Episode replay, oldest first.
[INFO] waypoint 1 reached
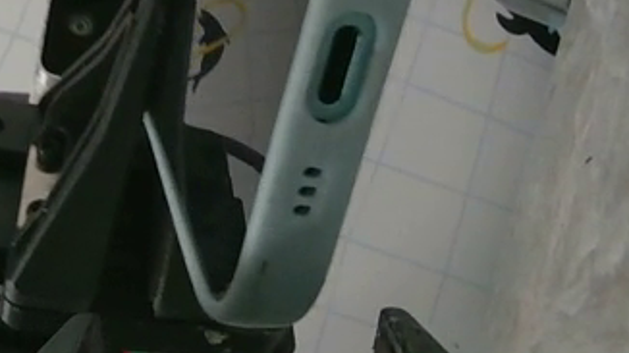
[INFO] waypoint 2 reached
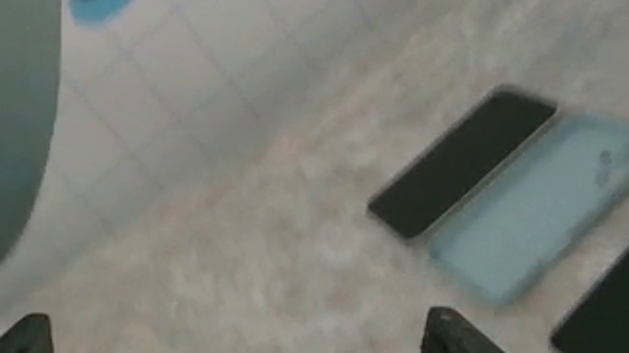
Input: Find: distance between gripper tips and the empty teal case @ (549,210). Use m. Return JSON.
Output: {"result_m": 0.424}
